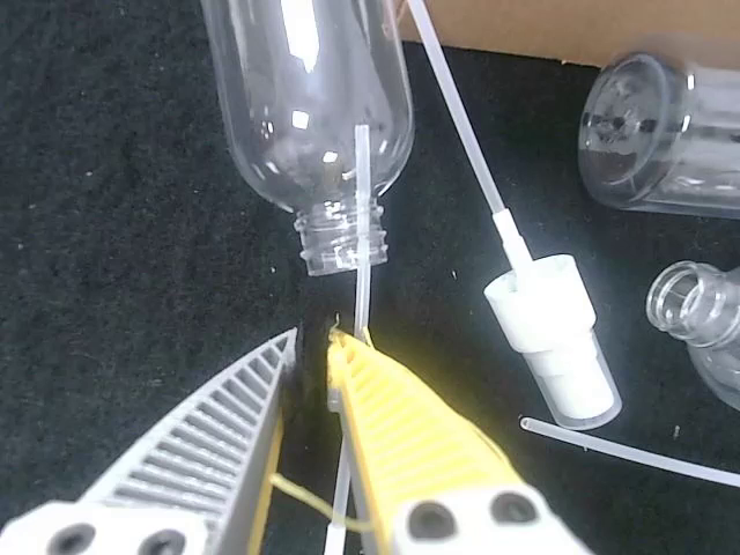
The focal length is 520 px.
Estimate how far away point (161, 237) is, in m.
0.143
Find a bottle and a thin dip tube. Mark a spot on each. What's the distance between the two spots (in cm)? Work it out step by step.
Bottle: at (306, 104), depth ≈ 10.4 cm
Thin dip tube: at (360, 175), depth ≈ 11.4 cm
Offset in the image plane ≈ 1.6 cm
Depth offset = 11.4 - 10.4 = 1.0 cm
Straight-line distance = √(offset in the image plane² + depth offset²) = √(1.6² + 1.0²) = 1.9 cm
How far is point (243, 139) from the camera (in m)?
0.109
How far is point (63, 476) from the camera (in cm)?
13.4
